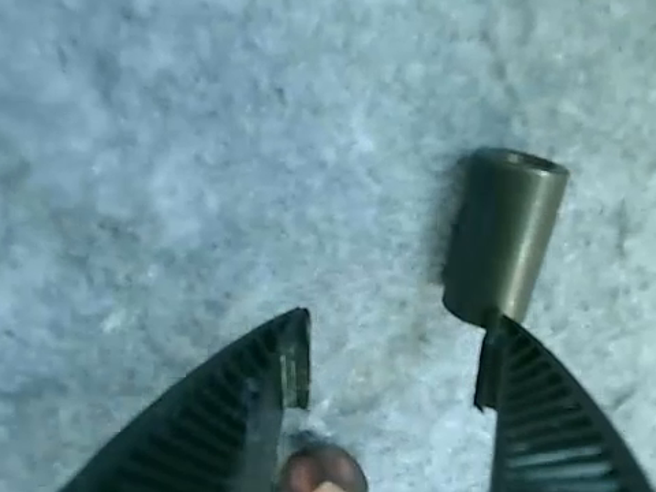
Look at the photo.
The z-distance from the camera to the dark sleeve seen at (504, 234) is 117 millimeters.
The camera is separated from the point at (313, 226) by 119 millimeters.
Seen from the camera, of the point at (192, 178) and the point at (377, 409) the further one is the point at (377, 409).
